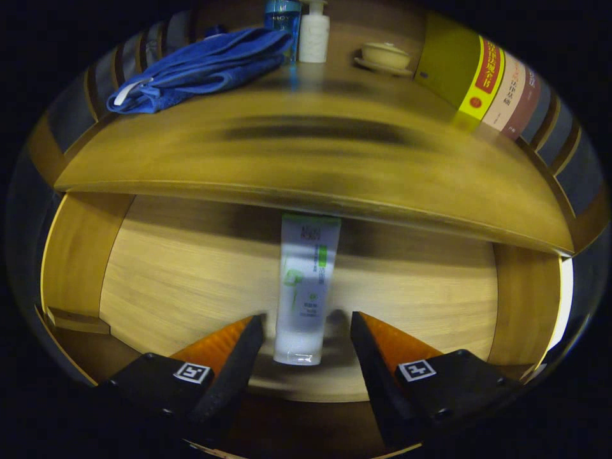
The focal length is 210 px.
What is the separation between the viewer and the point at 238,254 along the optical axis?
6.95 inches

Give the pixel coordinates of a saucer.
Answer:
(388, 71)

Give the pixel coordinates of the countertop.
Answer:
(308, 159)

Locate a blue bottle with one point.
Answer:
[284,19]

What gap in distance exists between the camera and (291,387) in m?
0.126

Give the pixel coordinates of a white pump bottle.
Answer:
(314, 35)

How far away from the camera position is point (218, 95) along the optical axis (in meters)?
0.131

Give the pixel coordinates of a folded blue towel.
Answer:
[206, 67]

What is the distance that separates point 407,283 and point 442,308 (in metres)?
0.050

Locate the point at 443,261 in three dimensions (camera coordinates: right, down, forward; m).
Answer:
(0.135, 0.034, 0.172)

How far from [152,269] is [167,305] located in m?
0.047

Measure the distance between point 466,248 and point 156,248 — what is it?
330mm

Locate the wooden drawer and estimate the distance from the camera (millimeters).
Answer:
[187, 274], 168 millimeters

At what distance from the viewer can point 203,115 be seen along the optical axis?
11.5 centimetres

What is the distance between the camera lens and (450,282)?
163mm

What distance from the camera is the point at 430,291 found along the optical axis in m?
0.160

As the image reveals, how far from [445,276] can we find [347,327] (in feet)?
0.361

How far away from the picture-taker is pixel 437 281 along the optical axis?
0.537ft

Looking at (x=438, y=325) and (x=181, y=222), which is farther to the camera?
(x=181, y=222)

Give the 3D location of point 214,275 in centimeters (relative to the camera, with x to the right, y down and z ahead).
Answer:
(-8.1, 4.6, 16.9)

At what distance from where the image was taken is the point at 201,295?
0.527 ft
